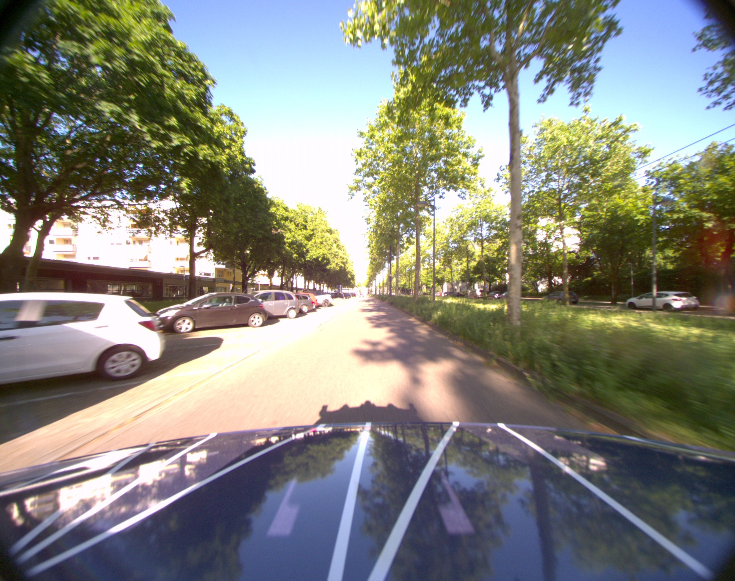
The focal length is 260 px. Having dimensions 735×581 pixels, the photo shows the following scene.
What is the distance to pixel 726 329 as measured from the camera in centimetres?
876

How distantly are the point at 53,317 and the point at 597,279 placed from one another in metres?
48.0

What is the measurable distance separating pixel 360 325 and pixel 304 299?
306 inches

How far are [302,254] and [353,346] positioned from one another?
3118 cm

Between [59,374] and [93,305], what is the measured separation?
1.16m

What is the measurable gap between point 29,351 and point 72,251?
212 ft

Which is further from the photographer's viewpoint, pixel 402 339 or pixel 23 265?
pixel 23 265

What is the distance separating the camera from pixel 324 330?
11.5 m

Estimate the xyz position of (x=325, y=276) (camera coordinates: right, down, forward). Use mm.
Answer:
(-7544, -2910, 44471)

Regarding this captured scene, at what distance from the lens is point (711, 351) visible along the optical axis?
12.3 ft

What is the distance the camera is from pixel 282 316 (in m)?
14.3

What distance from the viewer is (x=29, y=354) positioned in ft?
12.5

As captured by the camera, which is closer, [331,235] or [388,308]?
[388,308]

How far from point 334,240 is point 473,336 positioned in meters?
52.2

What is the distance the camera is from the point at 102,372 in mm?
4305

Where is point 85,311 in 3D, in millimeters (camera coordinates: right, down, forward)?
(-4774, 312, 4347)

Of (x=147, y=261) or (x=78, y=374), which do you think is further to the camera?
(x=147, y=261)

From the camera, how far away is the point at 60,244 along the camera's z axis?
46.8m

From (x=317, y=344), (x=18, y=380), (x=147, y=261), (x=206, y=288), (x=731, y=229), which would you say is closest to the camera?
(x=18, y=380)

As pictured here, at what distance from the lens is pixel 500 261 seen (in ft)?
151

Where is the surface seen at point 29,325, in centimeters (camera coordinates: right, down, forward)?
(-508, 48, 387)

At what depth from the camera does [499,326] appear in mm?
6691

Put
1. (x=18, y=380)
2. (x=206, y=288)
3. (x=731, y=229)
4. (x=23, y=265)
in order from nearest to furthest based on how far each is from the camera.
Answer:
1. (x=18, y=380)
2. (x=23, y=265)
3. (x=731, y=229)
4. (x=206, y=288)
